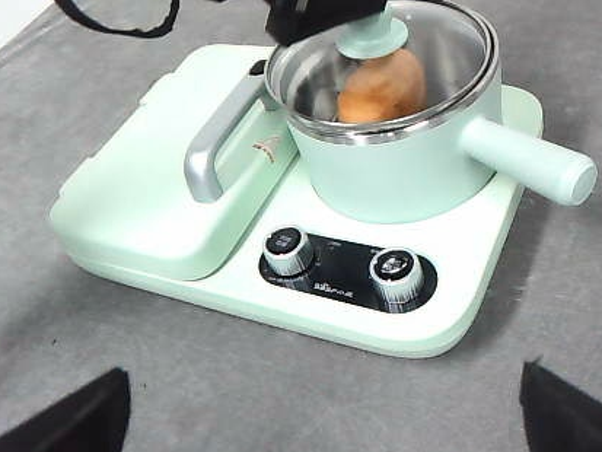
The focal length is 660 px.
Question: How distant is the lidded steamer located at x=405, y=161 from the gripper fingertips? I need it in cm. Number only.
Answer: 31.7

Question: Lateral offset, tool tip to the potato located at x=382, y=91? I need it in cm. Number only. Use signs: + is left.
Answer: -4.1

Question: Tell me the along-axis distance from the gripper's tips to the potato located at x=382, y=91. I need it in cm. Number only.
Answer: 34.6

